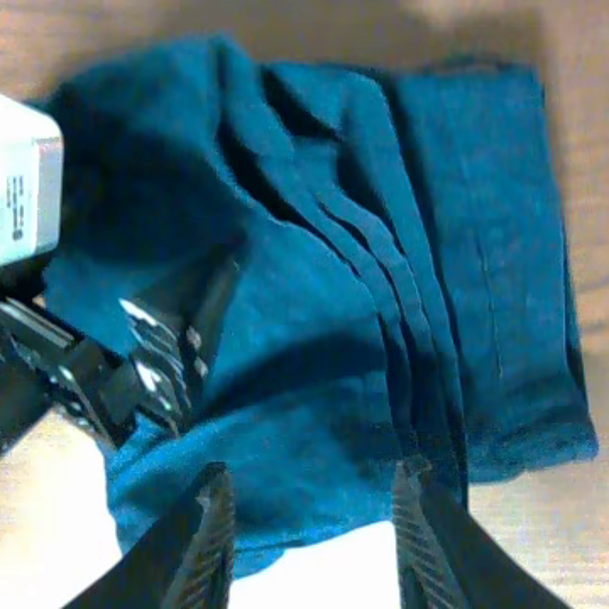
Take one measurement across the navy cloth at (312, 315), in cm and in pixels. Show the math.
True size ≈ 22.3 cm
Edges: (273, 63), (346, 530)
Size in the image = √((346 - 273)² + (530 - 63)²) = 473 px
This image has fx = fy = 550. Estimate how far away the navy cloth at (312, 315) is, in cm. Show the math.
Depth = focal length × true size / size in the image = 550 × 22.3 / 473 = 25.9 cm
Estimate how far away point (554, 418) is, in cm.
28.1
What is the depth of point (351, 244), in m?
0.277
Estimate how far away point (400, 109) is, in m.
0.257
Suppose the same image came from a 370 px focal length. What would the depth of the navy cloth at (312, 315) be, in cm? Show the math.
Depth = focal length × true size / size in the image = 370 × 22.3 / 473 = 17.4 cm
